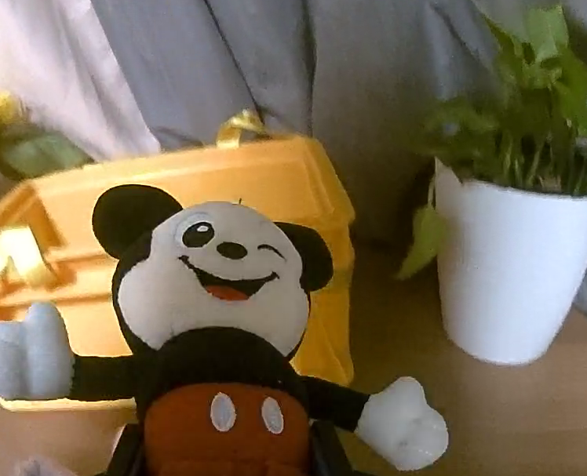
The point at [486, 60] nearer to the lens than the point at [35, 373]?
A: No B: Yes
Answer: A
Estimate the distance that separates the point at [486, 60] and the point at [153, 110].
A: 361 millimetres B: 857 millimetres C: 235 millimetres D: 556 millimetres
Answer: A
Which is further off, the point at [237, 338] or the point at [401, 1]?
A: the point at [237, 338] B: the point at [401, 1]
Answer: B
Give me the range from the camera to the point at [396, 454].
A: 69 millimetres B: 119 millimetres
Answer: B
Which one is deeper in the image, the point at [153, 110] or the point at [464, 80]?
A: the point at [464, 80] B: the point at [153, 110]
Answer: B
